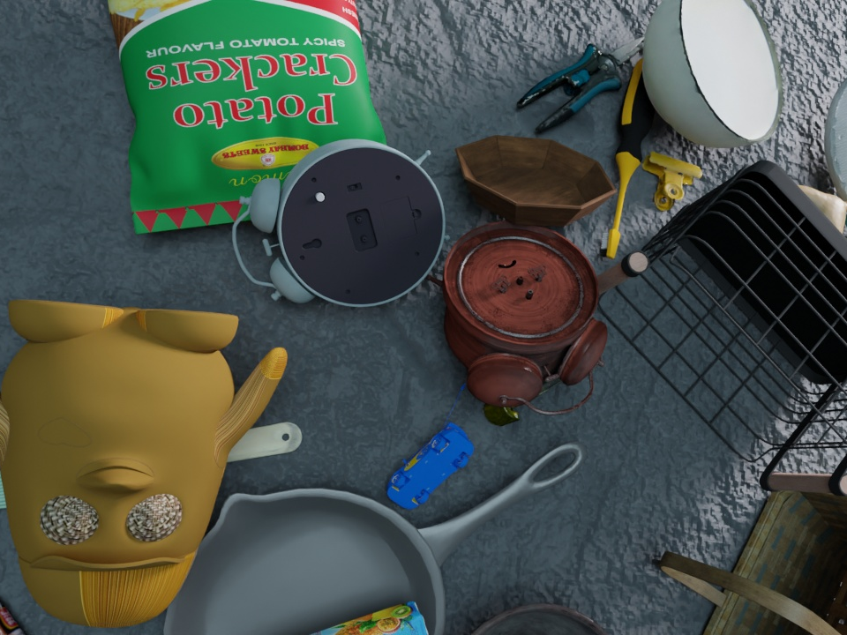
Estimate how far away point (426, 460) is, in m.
0.626
